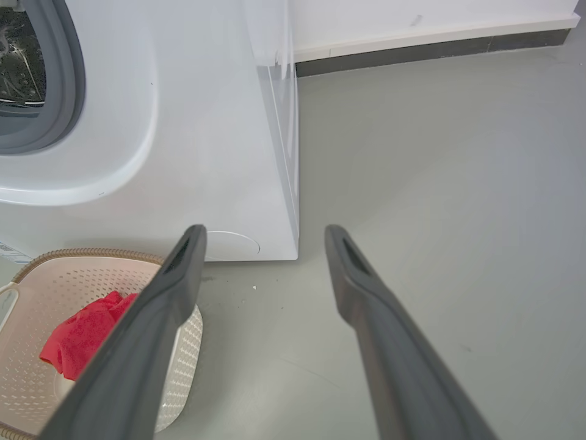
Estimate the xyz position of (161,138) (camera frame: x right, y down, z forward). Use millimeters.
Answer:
(-132, -82, 285)

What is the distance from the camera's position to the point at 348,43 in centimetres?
81.3

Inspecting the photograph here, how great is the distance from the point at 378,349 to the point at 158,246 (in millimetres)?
487

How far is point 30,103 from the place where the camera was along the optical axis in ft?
1.212

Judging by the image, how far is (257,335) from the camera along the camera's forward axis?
498mm

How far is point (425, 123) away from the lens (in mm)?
723

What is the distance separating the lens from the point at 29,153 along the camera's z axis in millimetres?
330

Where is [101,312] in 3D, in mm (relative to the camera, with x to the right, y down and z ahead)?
(-294, 143, 428)

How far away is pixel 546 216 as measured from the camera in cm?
56.5

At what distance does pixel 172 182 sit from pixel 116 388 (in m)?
0.323

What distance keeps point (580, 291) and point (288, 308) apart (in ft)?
1.499

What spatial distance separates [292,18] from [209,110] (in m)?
0.655

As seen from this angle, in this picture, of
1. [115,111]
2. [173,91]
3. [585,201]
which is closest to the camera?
[173,91]

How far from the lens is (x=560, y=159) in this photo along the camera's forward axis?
2.052ft

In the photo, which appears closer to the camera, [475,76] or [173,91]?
[173,91]

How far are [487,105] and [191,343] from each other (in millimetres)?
805

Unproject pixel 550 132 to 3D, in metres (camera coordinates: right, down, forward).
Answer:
(0.541, -0.185, 0.665)

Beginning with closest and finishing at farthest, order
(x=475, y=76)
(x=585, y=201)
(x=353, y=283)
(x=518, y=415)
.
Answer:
(x=353, y=283)
(x=518, y=415)
(x=585, y=201)
(x=475, y=76)

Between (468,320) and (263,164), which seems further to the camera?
(468,320)

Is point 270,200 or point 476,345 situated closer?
point 270,200

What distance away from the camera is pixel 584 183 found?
1.940 feet

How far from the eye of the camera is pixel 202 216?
408 mm

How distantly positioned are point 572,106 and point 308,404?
0.833 meters
